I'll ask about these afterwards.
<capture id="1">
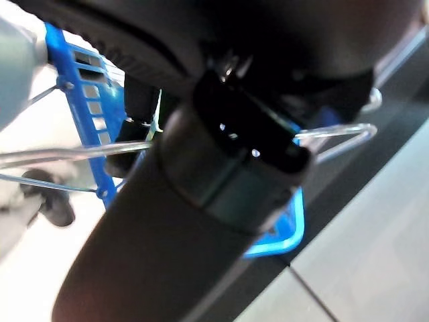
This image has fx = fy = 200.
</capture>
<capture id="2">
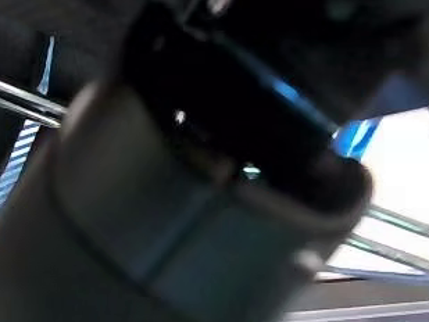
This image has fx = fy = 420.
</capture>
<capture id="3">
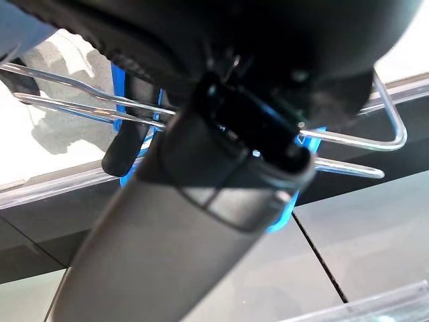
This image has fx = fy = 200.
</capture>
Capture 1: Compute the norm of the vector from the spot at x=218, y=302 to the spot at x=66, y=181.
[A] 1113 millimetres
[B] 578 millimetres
[B]
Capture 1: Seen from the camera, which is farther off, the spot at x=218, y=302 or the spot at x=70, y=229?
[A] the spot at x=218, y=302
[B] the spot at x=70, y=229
[A]
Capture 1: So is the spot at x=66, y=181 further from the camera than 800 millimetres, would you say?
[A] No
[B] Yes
[A]
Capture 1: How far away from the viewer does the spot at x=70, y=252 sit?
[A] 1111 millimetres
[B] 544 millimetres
[B]
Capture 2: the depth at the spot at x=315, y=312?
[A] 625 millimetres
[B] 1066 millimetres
[A]
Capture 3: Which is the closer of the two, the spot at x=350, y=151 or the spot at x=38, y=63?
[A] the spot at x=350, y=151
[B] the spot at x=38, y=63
[B]
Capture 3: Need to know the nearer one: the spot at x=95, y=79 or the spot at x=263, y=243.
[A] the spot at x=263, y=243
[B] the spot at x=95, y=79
[B]
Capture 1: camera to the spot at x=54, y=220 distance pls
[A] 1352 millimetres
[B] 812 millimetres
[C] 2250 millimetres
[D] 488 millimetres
[D]
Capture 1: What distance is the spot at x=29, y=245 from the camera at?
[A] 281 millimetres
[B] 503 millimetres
[B]
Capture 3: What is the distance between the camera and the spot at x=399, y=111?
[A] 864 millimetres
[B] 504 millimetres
[B]
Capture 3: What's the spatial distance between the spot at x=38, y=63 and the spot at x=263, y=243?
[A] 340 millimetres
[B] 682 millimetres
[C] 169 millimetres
[B]
